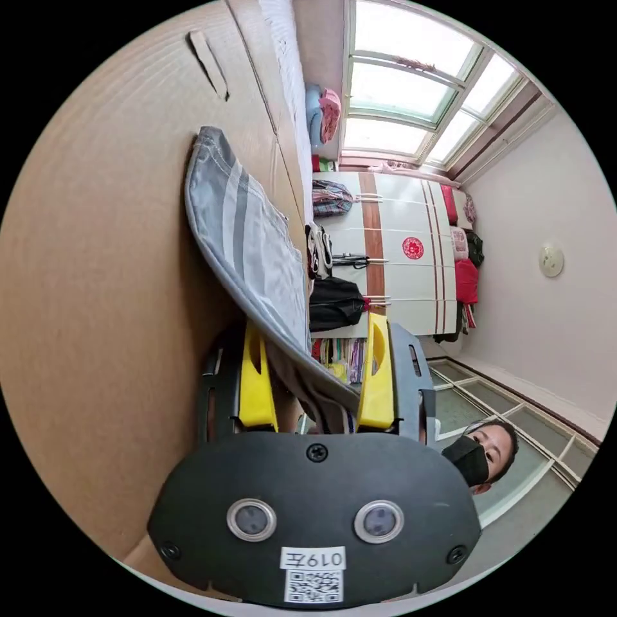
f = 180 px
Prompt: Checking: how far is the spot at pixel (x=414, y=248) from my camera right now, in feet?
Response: Approximately 8.9 feet.

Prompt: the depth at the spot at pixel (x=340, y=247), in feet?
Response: It's 9.2 feet away.

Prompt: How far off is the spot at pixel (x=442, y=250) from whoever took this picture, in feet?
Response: Depth: 8.7 feet.

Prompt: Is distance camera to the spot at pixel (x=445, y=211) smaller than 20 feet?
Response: yes

